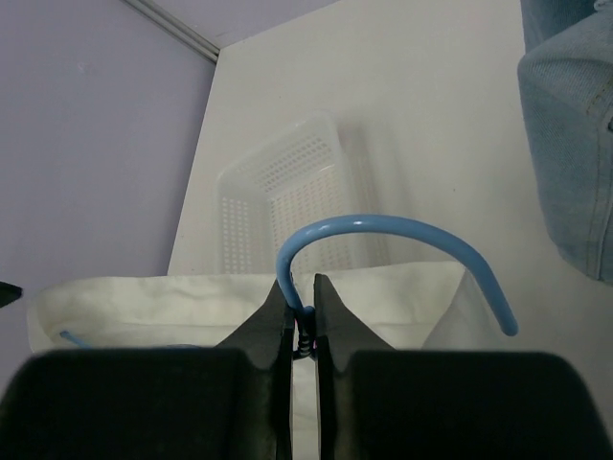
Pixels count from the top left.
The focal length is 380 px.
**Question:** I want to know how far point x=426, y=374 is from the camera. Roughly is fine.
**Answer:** 3cm

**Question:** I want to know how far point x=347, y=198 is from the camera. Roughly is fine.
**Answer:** 49cm

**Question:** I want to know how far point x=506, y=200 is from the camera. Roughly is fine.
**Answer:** 46cm

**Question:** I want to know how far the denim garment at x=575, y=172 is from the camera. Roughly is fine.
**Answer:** 23cm

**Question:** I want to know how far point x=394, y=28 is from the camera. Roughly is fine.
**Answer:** 63cm

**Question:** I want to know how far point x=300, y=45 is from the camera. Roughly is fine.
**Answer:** 77cm

